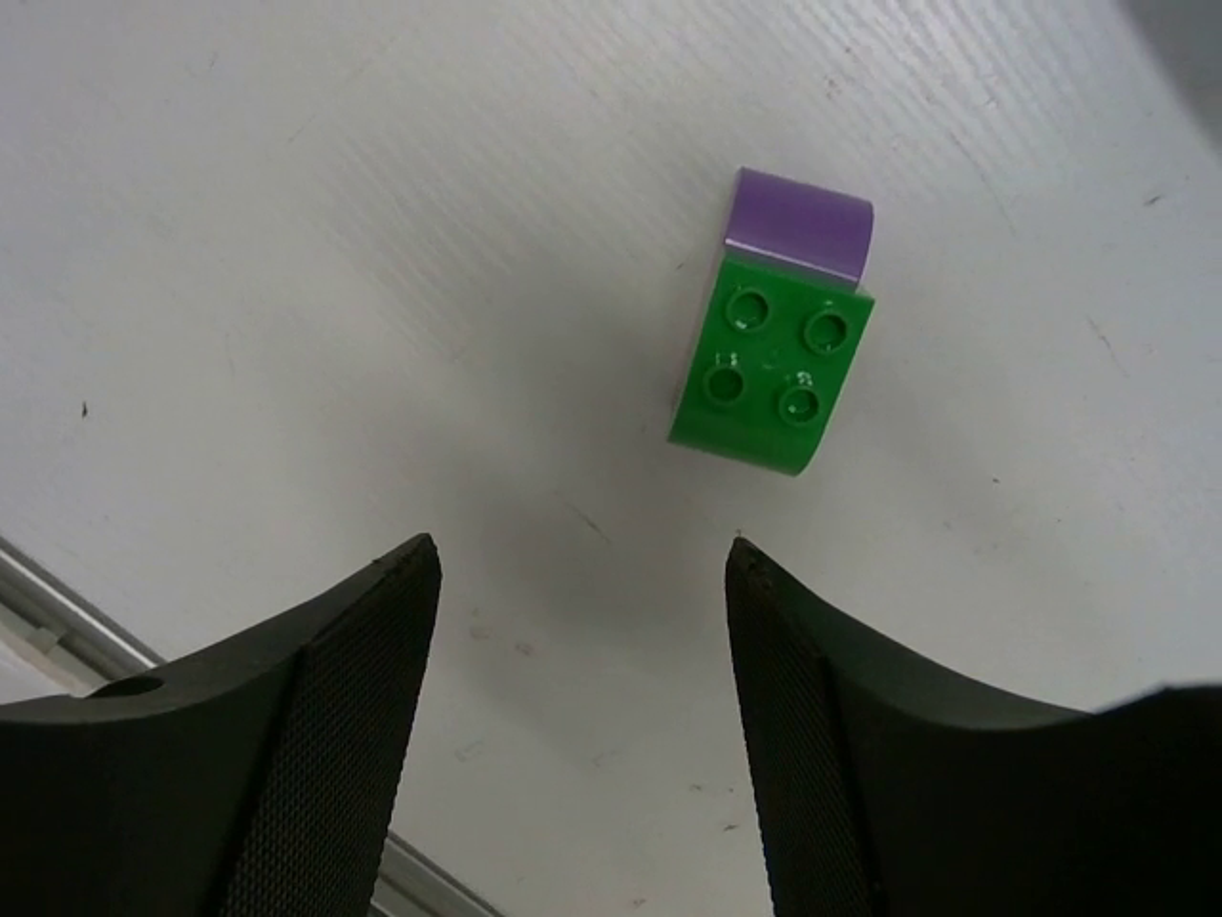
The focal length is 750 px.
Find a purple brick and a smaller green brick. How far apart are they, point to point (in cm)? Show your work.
Purple brick: pixel (787, 220), depth ≈ 16.3 cm
Smaller green brick: pixel (778, 342), depth ≈ 15.2 cm
Difference across the image ≈ 2.9 cm
Depth difference = 16.3 - 15.2 = 1.1 cm
Distance = √(difference across the image² + depth difference²) = √(2.9² + 1.1²) = 3.1 cm
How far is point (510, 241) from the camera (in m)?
0.189
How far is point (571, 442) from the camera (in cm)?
21.0
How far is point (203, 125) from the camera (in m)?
0.187
